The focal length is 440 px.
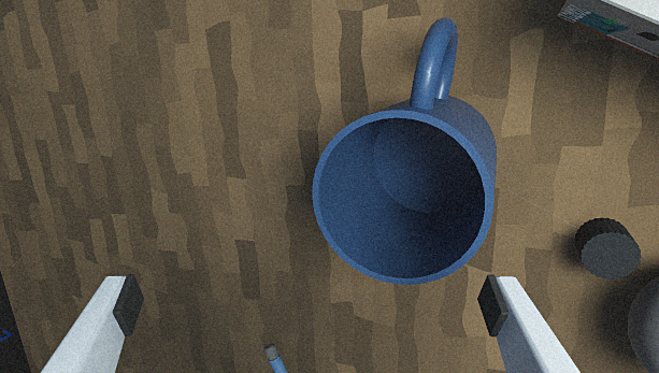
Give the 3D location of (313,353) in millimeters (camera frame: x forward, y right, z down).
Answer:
(342, -13, 132)

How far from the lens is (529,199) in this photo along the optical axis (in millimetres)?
260

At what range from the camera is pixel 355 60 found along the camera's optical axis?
0.901 feet

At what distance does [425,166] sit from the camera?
0.891 feet

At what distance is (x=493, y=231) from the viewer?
0.889 ft

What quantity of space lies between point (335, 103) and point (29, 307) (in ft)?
1.382

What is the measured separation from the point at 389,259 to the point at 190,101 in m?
0.199

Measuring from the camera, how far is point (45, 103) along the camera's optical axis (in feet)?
1.233

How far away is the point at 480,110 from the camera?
0.257 meters

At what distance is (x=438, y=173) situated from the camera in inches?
10.63

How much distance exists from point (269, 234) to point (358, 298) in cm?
8.1

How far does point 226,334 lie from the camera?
1.215 ft

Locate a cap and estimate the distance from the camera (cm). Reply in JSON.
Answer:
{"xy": [606, 248], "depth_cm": 23.0}

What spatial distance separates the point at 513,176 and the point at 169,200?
256 mm

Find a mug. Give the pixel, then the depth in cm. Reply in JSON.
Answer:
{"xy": [411, 177], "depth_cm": 27.6}

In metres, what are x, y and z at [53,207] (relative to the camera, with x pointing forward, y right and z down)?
(0.407, -0.263, 0.020)
